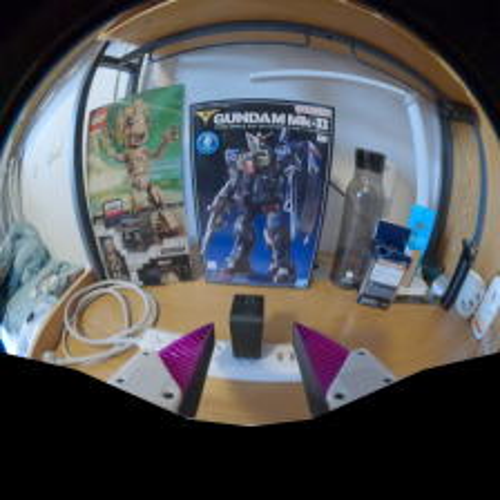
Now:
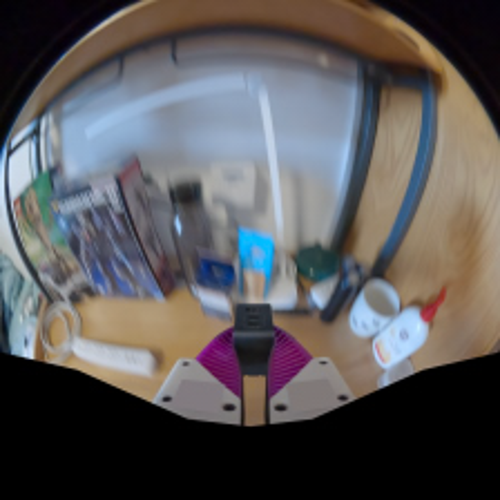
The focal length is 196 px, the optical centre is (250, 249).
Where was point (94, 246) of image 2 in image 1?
[253, 185]
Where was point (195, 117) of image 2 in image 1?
[344, 110]
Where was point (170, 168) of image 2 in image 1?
hidden
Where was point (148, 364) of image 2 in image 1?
hidden
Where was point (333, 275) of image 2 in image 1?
[439, 273]
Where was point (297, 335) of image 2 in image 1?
[433, 318]
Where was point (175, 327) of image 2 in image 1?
[329, 316]
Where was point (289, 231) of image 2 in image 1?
hidden
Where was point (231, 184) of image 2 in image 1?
hidden
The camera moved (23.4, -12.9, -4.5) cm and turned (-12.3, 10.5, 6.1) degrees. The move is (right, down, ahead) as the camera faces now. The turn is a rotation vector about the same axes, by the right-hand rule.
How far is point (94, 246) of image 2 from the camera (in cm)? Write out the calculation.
In image 1: (253, 185)
Lens distortion: too large to triangulate
Depth ≈ 27.2 cm
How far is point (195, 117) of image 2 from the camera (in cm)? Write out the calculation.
In image 1: (344, 110)
Lens distortion: too large to triangulate
Depth ≈ 31.8 cm
